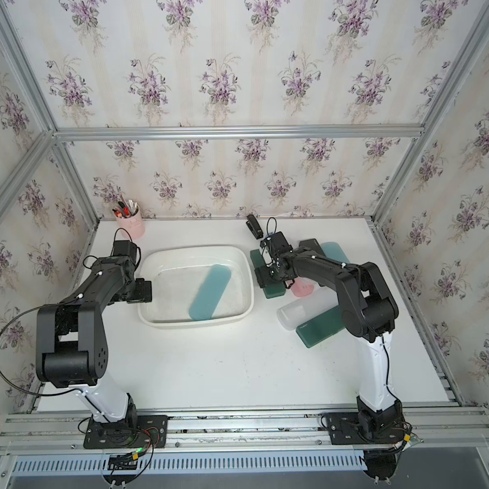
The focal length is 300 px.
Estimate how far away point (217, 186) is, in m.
1.16
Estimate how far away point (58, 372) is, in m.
0.46
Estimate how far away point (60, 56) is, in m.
0.81
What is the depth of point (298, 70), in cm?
86.2
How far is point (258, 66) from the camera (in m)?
0.85
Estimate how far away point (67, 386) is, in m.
0.50
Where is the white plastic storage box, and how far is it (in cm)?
(177, 273), 106.0 cm
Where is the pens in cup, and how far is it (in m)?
(122, 212), 1.080 m
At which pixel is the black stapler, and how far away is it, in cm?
(254, 226), 116.3 cm
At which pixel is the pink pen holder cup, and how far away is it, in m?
(135, 224), 1.099 m
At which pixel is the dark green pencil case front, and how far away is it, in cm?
(313, 332), 90.9 cm
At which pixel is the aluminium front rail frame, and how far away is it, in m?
(448, 441), 0.742 m
